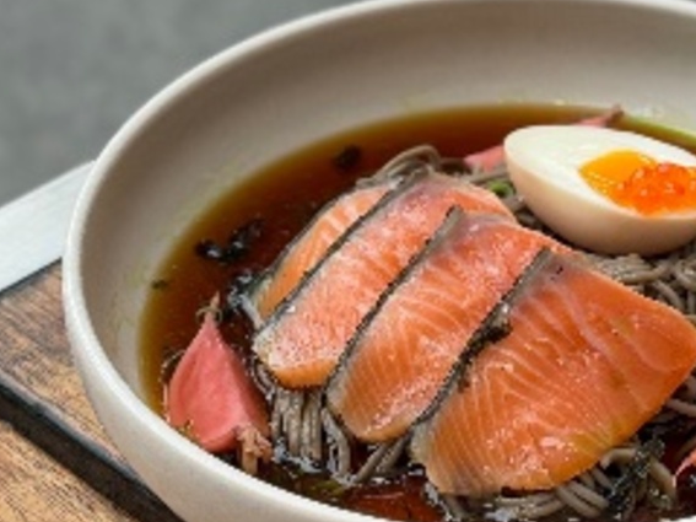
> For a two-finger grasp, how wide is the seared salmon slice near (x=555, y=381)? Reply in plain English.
roughly 1.6 inches
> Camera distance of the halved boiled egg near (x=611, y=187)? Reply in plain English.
Its depth is about 23.6 inches.
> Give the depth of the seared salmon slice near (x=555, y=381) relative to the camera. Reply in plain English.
It's about 21.5 inches away.
